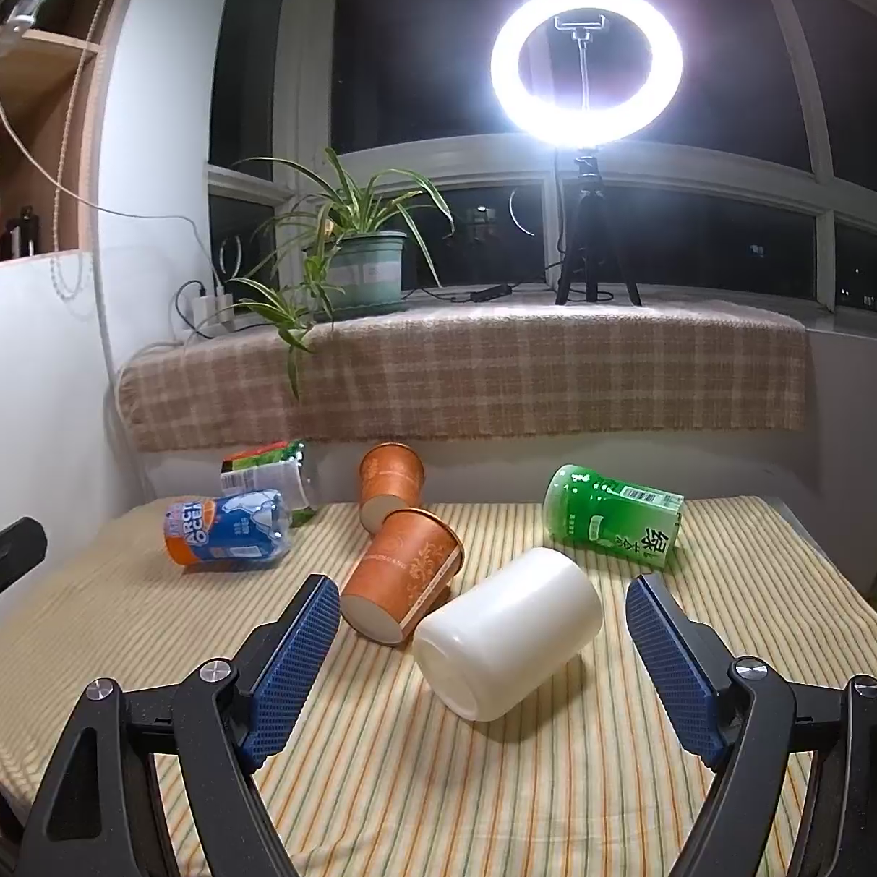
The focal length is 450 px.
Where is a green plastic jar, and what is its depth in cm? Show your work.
Position in the image: (614, 516)
Opposite edges: (602, 550), (620, 481)
Size in pixels = √((620 − 602)² + (550 − 481)²) = 71 px
Actual size ≈ 6.1 cm
Distance from the camera = focal length × actual size ÷ size in pixels = 450 × 6.1 ÷ 71 = 38.7 cm
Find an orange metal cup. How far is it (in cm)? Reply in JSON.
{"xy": [409, 565], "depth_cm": 29.3}
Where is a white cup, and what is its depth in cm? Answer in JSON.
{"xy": [485, 650], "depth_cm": 20.7}
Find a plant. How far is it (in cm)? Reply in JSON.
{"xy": [353, 210], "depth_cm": 52.1}
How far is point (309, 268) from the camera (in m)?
0.407
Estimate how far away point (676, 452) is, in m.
0.478
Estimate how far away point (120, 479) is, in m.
0.515
